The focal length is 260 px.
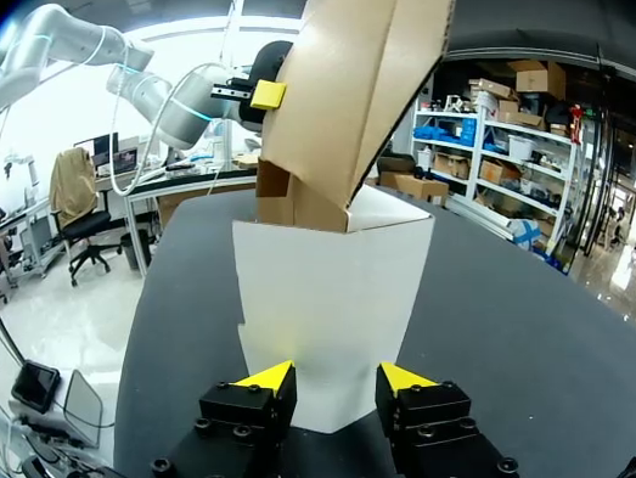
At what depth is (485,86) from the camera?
1.92 metres

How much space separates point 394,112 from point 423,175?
2390 mm

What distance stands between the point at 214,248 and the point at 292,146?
0.932ft

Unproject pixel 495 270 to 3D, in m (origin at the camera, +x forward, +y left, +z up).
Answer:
(0.346, -0.291, -0.045)

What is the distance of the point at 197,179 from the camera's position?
124.7cm

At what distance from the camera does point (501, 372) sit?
162mm

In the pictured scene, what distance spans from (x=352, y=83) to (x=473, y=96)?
11.094ft

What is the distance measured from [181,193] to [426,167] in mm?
3040

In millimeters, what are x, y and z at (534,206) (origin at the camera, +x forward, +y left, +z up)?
(1988, -2275, 426)

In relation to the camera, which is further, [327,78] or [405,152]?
[405,152]

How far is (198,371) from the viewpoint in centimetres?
16.8

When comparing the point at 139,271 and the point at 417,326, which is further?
the point at 139,271

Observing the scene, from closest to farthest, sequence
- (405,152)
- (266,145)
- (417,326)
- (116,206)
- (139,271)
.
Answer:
(266,145) < (417,326) < (139,271) < (116,206) < (405,152)

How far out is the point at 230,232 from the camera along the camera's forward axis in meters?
0.43

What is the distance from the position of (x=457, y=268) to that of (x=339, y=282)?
331 mm

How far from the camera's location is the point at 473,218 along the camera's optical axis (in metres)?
2.25

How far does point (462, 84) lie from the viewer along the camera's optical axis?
2.83 m

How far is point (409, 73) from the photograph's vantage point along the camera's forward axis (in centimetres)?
6.0

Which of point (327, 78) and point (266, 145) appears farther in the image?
point (266, 145)

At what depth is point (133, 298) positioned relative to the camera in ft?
4.53

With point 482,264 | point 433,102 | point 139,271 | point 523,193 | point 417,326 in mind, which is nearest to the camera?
point 417,326

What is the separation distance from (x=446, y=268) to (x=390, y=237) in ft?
1.01

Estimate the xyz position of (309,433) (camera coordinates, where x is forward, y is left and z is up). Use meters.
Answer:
(0.128, 0.007, -0.122)
